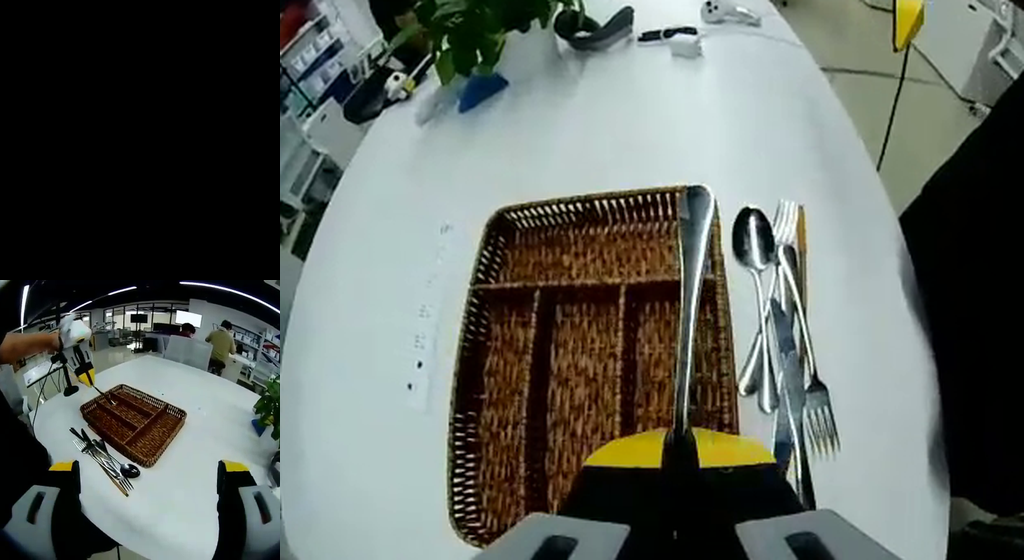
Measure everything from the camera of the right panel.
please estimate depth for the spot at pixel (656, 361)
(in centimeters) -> 30.8 centimeters
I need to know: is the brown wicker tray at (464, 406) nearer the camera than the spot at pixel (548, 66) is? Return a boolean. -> true
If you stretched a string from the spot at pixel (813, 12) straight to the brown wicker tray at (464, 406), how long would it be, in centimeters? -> 301.9 centimeters
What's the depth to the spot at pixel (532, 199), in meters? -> 0.428 meters
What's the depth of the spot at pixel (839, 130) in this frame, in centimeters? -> 39.9 centimeters
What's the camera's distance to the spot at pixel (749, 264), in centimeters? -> 33.3 centimeters
